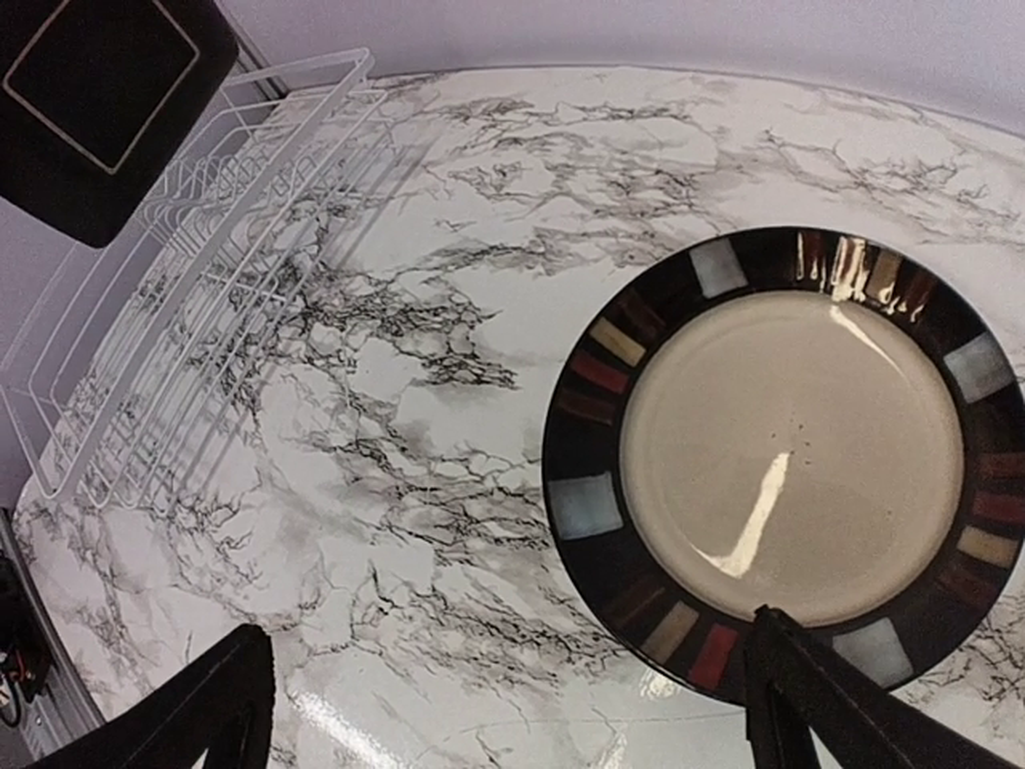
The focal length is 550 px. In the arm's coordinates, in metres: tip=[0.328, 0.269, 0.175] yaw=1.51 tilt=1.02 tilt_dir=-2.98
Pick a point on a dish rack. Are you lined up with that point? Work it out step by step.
Dish rack: pixel (122, 388)
Going straight down, the gripper lands at: (625, 662)
Gap right in the image ≈ -0.277 m
Gap up in the image ≈ 0.145 m
Image right, in the arm's axes = (cos(yaw), sin(yaw)) = (cos(1.51), sin(1.51)) = (0.061, 0.998)
Image up, in the arm's axes = (-sin(yaw), cos(yaw)) = (-0.998, 0.061)
Move = gap right · image right + gap up · image up = -0.277 · (0.061, 0.998) + 0.145 · (-0.998, 0.061) = (-0.162, -0.268) m
New position = tip + move = (0.328, 0.269) + (-0.162, -0.268) = (0.166, 0.001) m
Length of the move = √((-0.162)² + (-0.268)²) = 0.313 m
Lined up (within 0.02 m)? 0.313 ≥ 0.02, so no
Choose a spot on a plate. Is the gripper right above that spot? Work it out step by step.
Plate: pixel (785, 425)
Going straight down, the gripper lands at: (625, 662)
Gap right in the image ≈ 0.087 m
Gap up in the image ≈ 0.091 m
Image right, in the arm's axes = (cos(yaw), sin(yaw)) = (cos(1.51), sin(1.51)) = (0.061, 0.998)
Image up, in the arm's axes = (-sin(yaw), cos(yaw)) = (-0.998, 0.061)
Move = gap right · image right + gap up · image up = 0.087 · (0.061, 0.998) + 0.091 · (-0.998, 0.061) = (-0.086, 0.092) m
New position = tip + move = (0.328, 0.269) + (-0.086, 0.092) = (0.242, 0.361) m
Length of the move = √((-0.086)² + 0.092²) = 0.126 m
Lined up (within 0.02 m)? 0.126 ≥ 0.02, so no
